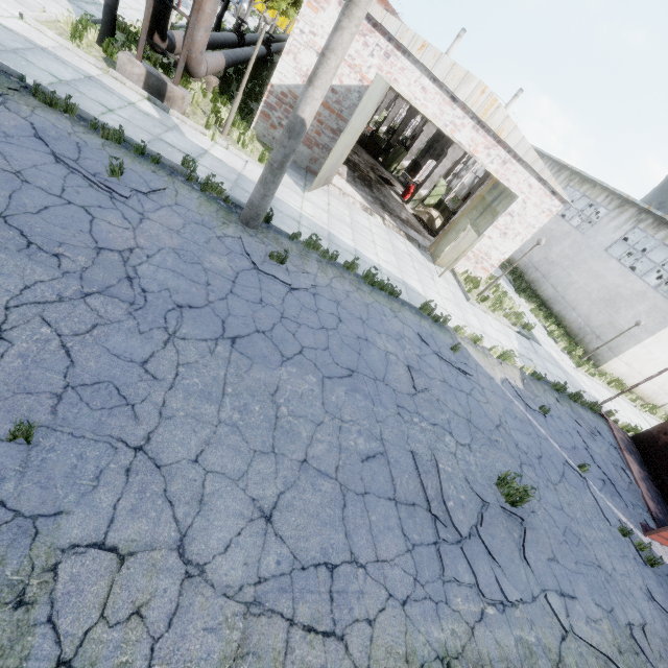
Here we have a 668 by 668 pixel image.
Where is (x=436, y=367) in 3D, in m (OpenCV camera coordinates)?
(2.64, 0.87, 8.58)

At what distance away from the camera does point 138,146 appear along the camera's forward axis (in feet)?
23.4

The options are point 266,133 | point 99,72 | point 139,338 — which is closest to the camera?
point 139,338

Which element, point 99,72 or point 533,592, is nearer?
point 533,592

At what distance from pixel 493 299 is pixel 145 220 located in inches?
582

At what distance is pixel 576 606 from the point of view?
5.71m

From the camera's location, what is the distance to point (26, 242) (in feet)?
14.3

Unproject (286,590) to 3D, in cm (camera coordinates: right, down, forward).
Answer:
(-49, 264, 344)

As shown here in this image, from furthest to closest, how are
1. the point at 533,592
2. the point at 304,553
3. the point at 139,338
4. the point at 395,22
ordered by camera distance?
1. the point at 395,22
2. the point at 533,592
3. the point at 139,338
4. the point at 304,553

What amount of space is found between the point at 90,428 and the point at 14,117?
6.09 metres

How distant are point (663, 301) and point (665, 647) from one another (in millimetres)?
18566

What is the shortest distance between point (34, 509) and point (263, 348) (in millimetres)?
3289

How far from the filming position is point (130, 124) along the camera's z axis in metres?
7.88

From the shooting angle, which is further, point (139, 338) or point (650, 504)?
point (650, 504)

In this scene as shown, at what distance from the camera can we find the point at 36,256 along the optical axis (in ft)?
14.1

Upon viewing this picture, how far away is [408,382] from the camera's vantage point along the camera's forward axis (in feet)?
24.2

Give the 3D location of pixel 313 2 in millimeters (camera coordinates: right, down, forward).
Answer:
(-623, -10139, 10219)

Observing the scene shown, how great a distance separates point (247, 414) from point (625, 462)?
14.2 meters

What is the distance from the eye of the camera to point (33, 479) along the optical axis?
2908mm

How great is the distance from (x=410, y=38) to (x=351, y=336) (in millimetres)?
10249

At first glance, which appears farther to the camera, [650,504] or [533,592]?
[650,504]

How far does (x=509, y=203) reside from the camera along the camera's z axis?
11.8m

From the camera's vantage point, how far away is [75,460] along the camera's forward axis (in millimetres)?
3156
